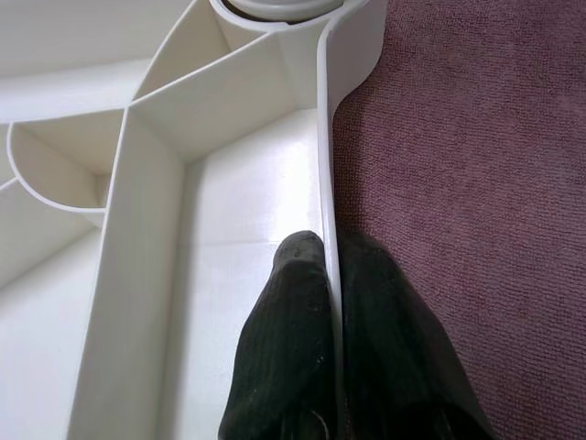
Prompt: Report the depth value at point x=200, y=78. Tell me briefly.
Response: 12.2cm or so.

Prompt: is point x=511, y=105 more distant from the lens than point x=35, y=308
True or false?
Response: false

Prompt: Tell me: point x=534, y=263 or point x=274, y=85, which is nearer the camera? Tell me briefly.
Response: The closer one is point x=534, y=263.

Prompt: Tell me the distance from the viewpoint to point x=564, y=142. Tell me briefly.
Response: Around 11.6cm.

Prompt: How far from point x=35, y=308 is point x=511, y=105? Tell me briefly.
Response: Around 19.9cm.

